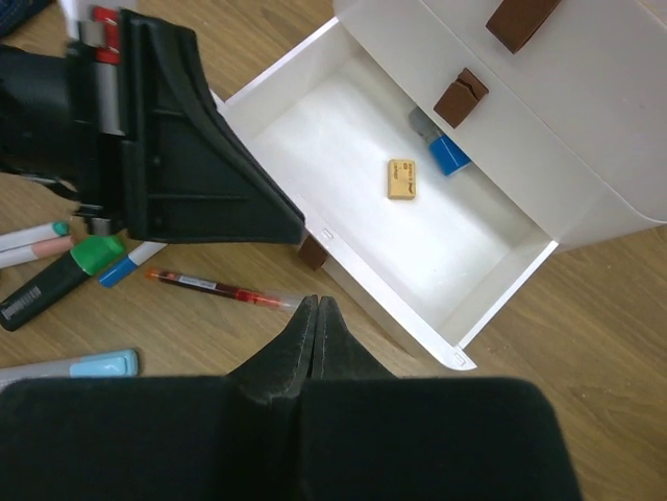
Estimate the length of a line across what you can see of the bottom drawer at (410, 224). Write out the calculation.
Actual size ≈ 23.9 cm
Opposite edges: (262, 74), (495, 311)
Apparent size = sqrt((495 - 262)^2 + (311 - 74)^2) = 332 px
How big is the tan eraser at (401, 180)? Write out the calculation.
Actual size ≈ 3.4 cm
Opposite edges: (401, 160), (401, 198)
Apparent size = 198 - 160 = 38 px
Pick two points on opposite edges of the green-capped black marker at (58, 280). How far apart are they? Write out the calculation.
Actual size ≈ 2.6 cm
Opposite edges: (48, 266), (67, 292)
Apparent size = sqrt((67 - 48)^2 + (292 - 266)^2) = 32 px
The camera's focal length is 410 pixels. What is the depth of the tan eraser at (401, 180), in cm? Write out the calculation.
Distance = focal length * actual size / apparent size = 410 * 3.4 / 38 = 36.7 cm
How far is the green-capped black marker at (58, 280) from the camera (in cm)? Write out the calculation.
Distance = focal length * actual size / apparent size = 410 * 2.6 / 32 = 33.3 cm
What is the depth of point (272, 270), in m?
0.351
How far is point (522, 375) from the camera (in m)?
0.355
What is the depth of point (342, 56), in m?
0.364
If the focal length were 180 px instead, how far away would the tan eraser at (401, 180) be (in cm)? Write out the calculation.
Distance = focal length * actual size / apparent size = 180 * 3.4 / 38 = 16.1 cm
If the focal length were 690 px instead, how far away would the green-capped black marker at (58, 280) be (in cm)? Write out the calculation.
Distance = focal length * actual size / apparent size = 690 * 2.6 / 32 = 56.1 cm
